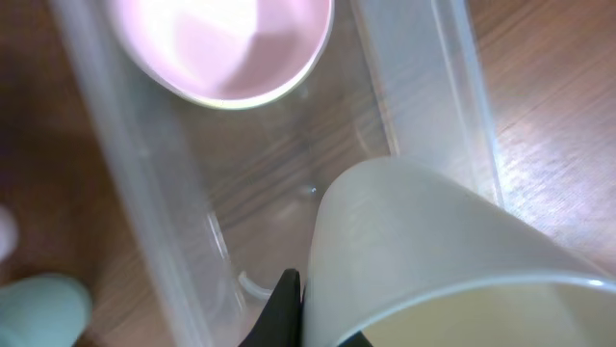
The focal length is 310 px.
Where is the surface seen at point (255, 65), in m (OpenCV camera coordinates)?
(-0.039, -0.078, 0.222)

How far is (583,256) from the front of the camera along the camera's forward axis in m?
0.297

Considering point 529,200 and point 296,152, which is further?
point 529,200

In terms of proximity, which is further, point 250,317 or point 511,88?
point 511,88

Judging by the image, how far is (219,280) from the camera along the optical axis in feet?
0.829

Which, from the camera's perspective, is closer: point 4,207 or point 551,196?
point 4,207

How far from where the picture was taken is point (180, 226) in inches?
9.69

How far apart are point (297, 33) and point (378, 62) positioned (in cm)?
8.2

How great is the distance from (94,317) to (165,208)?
0.331 ft

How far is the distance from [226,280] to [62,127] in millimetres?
170

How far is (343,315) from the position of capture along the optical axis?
6.4 cm

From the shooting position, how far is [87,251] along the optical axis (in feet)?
0.780

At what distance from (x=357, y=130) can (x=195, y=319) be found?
8.00 inches

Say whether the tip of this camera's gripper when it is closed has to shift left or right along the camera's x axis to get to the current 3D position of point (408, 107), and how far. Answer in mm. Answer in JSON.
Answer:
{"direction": "right", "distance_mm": 85}

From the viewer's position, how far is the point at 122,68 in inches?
9.23

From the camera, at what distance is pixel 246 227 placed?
0.253 m

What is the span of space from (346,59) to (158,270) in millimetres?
228

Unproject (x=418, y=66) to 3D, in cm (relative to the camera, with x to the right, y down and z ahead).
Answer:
(9.2, -9.2, 26.6)

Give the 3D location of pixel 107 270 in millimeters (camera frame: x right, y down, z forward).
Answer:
(-157, 74, 240)

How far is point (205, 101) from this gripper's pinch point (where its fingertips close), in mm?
133

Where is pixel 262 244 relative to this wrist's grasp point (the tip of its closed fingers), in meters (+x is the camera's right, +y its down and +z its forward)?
(-0.038, 0.023, 0.160)

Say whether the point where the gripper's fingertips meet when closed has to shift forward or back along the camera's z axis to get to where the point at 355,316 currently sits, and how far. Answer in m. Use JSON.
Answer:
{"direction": "back", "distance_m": 0.032}

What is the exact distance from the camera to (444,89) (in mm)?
270

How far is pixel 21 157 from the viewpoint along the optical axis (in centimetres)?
22.8

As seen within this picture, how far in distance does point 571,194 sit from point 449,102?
5.93 inches
